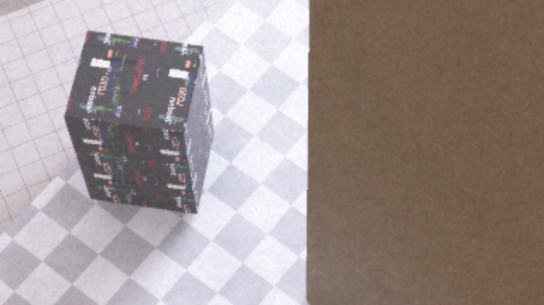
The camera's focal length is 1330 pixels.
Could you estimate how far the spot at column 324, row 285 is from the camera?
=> Somewhere near 84.9 cm.
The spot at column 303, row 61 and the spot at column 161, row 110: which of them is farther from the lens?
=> My answer is the spot at column 303, row 61.
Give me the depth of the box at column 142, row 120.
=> Depth: 84.0 cm.
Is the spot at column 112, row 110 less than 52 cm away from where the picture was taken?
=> No.
